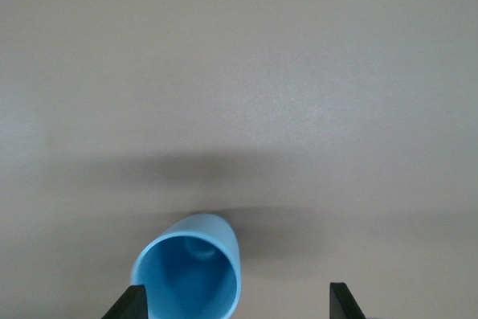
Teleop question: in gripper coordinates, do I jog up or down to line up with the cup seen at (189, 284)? Down
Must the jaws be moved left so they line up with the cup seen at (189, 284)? Yes
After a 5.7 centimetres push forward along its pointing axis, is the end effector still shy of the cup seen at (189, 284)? Yes
